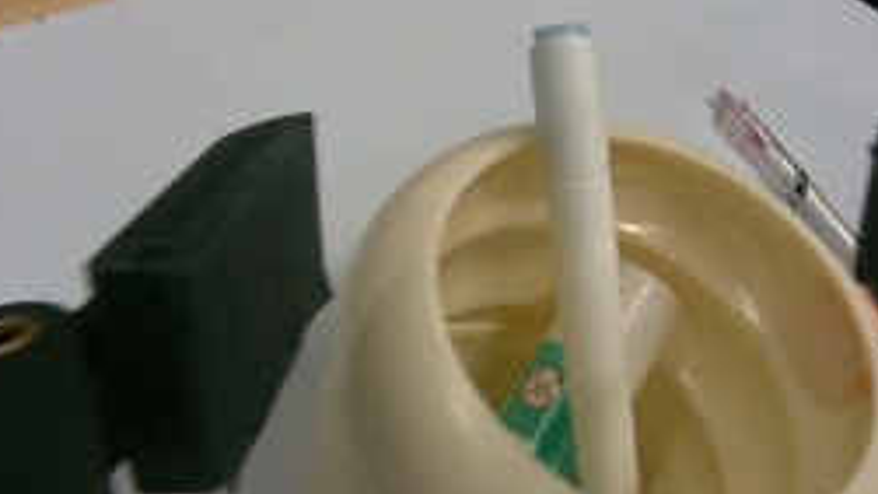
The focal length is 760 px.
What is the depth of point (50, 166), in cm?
23.1
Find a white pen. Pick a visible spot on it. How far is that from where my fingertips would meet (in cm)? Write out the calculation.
Where the fingertips would meet: pixel (585, 187), depth ≈ 11.4 cm
White pen: pixel (564, 71), depth ≈ 13.5 cm
Ahead = object depth - fingertip depth = 13.5 - 11.4 = 2.1 cm
Right of the fingertips ≈ -0.2 cm
Down from the fingertips ≈ -1.9 cm
Distance = sqrt(ahead^2 + right^2 + down^2) = sqrt(2.1^2 + (-0.2)^2 + (-1.9)^2) = 2.8 cm
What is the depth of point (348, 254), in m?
0.238
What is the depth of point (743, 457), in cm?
17.1
